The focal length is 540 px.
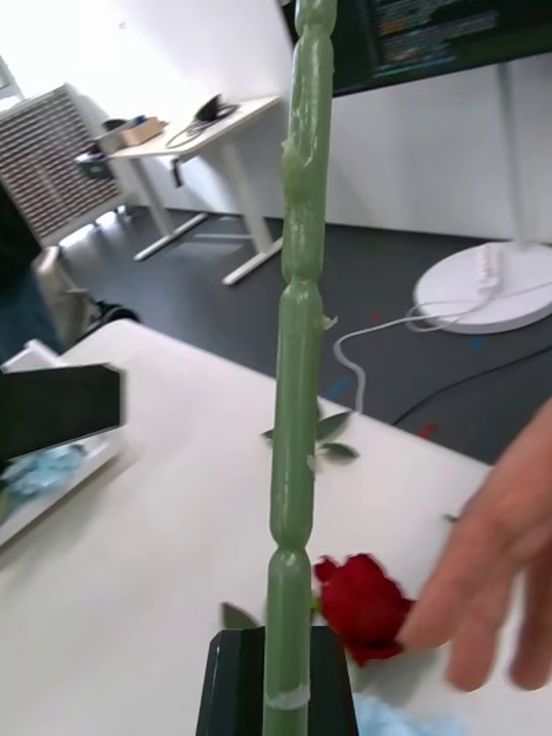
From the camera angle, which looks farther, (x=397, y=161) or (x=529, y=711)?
(x=397, y=161)

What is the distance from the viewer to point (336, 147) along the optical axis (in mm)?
2563

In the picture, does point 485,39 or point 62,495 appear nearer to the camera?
point 62,495

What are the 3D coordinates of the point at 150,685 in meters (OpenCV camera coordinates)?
(-0.113, 0.286, 0.477)

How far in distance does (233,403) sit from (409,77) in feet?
4.612

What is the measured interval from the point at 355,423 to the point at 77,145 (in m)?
4.366

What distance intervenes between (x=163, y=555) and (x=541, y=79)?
1845 millimetres

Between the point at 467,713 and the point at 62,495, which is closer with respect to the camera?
the point at 467,713

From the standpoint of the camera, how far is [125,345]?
1.032 metres

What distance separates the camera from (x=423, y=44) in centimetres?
159.0

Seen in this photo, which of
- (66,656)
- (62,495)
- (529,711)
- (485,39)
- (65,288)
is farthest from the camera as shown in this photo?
(65,288)

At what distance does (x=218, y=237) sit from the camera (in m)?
3.528

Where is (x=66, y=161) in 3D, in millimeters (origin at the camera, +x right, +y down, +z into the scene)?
(-1658, -1638, 4250)

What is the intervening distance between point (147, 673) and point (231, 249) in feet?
9.747

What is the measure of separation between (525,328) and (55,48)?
3640 mm

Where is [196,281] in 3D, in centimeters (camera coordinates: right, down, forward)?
(-45.8, -49.7, 310.1)

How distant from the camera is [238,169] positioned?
8.714ft

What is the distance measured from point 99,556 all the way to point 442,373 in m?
1.409

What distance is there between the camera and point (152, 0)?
273.8 centimetres

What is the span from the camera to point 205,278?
308.7 centimetres

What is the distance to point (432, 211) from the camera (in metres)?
2.409

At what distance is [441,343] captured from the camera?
1.914 meters

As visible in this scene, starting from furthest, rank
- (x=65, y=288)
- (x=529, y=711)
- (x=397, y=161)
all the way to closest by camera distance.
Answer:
(x=397, y=161) > (x=65, y=288) > (x=529, y=711)
